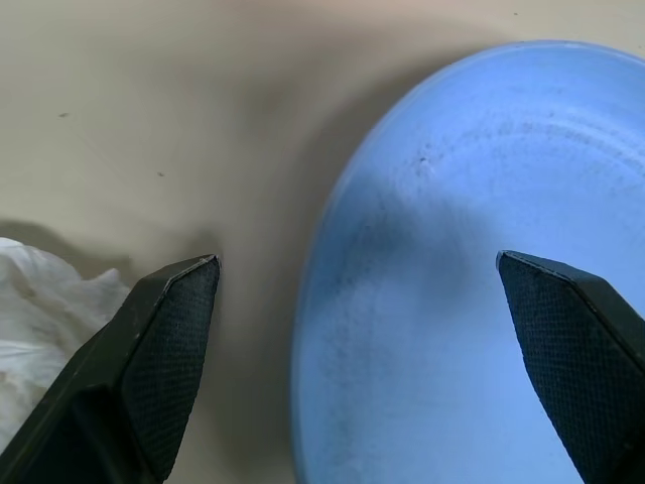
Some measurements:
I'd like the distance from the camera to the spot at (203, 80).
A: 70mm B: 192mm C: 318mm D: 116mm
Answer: D
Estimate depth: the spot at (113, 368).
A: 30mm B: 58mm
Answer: B
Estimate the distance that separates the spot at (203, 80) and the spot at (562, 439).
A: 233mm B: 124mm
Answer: B
